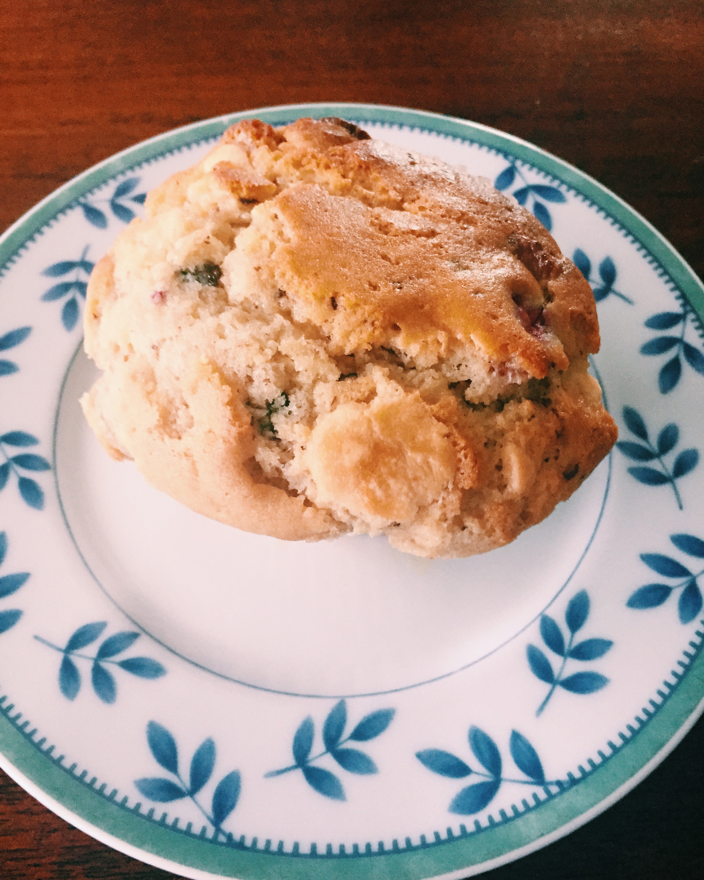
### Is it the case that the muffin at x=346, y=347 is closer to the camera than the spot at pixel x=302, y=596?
Yes

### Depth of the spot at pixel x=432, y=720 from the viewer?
Its depth is about 17.9 cm.

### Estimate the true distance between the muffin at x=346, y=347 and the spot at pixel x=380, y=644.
Close to 7.1 cm.

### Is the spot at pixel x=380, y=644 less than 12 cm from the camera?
No

